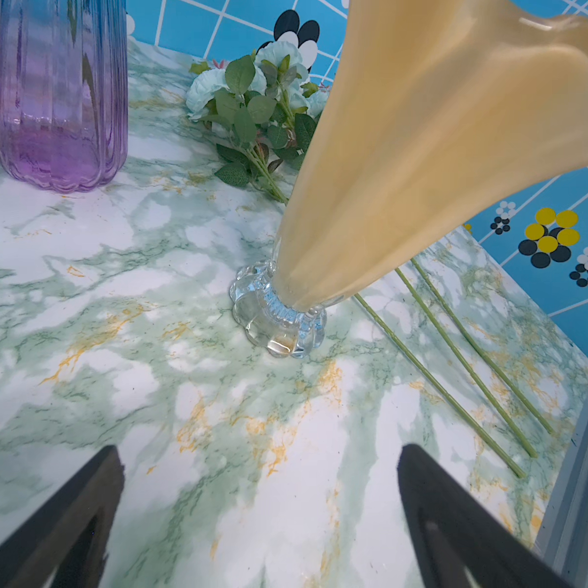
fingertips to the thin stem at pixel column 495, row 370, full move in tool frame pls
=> Right 288 mm, down 185 mm, forward 241 mm.
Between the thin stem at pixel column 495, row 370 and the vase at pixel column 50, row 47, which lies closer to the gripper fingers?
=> The vase.
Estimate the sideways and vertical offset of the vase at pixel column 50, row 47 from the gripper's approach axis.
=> Left 134 mm, up 116 mm.
